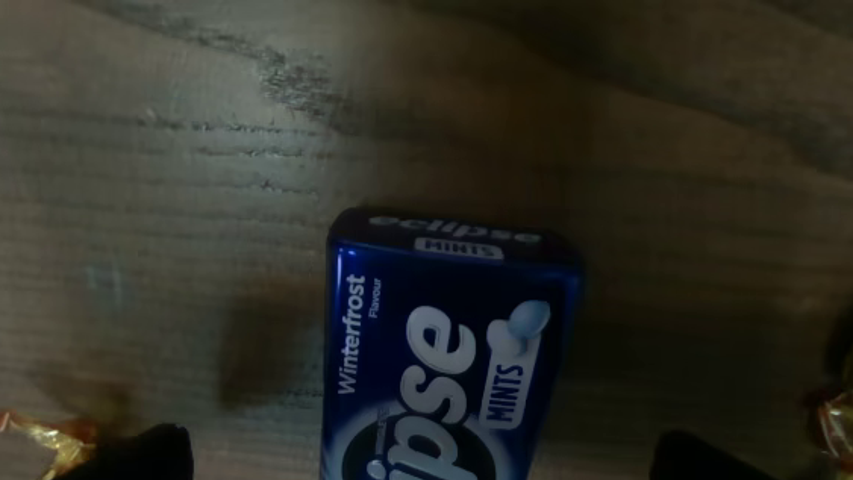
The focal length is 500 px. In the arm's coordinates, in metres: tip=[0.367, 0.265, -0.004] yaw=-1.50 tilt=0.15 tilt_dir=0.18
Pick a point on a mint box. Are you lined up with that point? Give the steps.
Mint box: pixel (444, 395)
Where the gripper would land: (427, 429)
Error right in the picture ~ 0.003 m
Error up in the picture ~ 0.018 m
Picture right, in the arm's axes = (cos(yaw), sin(yaw)) = (cos(-1.50), sin(-1.50)) = (0.071, -0.997)
Picture up, in the arm's axes = (-sin(yaw), cos(yaw)) = (0.997, 0.071)
Move = error right * picture right + error up * picture up = 0.003 * (0.071, -0.997) + 0.018 * (0.997, 0.071) = (0.018, -0.002) m
Goal = tip + move = (0.367, 0.265) + (0.018, -0.002) = (0.385, 0.263) m
Distance to move = sqrt(0.018**2 + (-0.002)**2) = 0.018 m
Lined up (within 0.02 m)? 0.018 < 0.02, so yes
